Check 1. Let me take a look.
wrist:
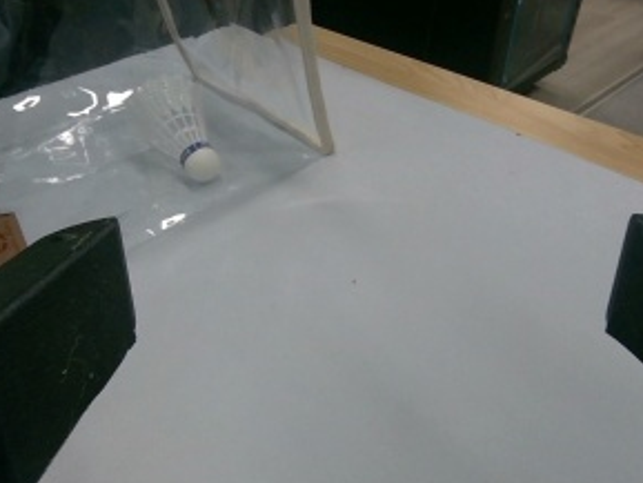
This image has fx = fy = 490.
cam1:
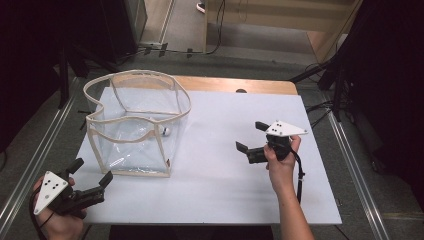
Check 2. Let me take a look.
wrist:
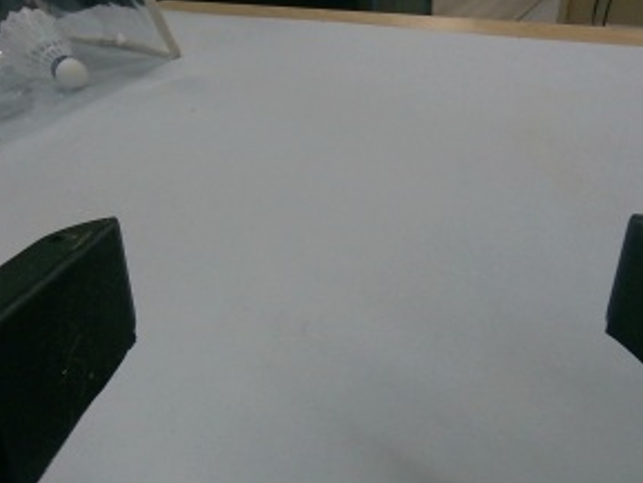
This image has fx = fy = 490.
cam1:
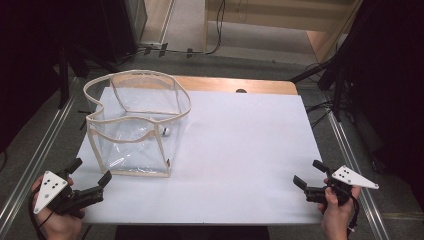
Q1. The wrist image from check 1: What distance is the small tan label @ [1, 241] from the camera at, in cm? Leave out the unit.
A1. 26.0

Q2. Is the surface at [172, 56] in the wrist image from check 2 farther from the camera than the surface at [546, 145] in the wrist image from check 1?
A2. yes

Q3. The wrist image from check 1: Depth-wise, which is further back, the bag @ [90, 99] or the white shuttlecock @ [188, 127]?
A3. bag

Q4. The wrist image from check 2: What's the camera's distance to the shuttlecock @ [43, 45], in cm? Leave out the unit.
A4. 49.2

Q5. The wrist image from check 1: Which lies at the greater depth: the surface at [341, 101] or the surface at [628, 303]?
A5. surface at [341, 101]

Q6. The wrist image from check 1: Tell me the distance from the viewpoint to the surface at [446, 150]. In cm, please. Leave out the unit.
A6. 37.3

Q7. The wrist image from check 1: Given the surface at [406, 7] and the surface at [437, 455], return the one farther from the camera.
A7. surface at [406, 7]

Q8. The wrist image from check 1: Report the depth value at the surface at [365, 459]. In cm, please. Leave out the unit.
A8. 20.4

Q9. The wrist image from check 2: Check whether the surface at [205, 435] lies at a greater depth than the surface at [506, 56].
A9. no

